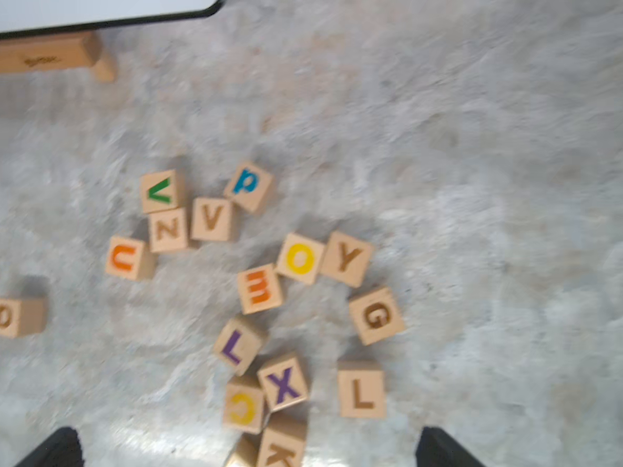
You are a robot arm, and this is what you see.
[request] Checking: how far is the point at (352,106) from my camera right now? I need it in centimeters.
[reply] The depth is 29.9 cm.
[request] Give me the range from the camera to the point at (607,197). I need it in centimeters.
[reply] Maybe 28.5 cm.
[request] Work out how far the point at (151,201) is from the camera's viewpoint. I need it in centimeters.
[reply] I'd estimate 26.7 cm.
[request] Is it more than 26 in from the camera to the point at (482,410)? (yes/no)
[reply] No
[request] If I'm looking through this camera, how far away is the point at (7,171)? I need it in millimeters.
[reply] 308 mm, roughly.
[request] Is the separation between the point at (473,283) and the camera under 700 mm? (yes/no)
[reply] Yes
